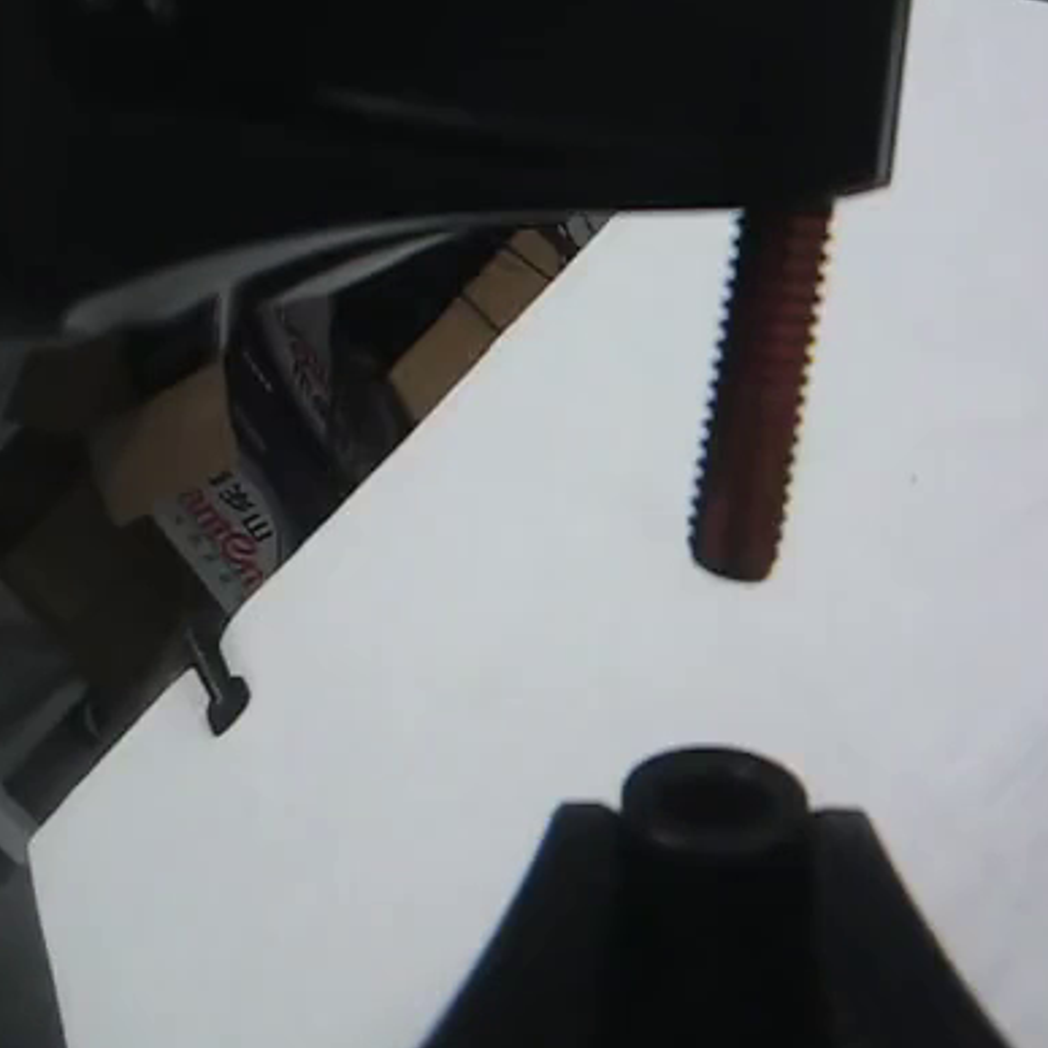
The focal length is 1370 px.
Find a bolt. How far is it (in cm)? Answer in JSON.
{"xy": [751, 421], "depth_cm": 11.7}
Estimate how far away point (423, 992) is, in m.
0.395
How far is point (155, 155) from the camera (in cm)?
9.4
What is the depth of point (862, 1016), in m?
0.090
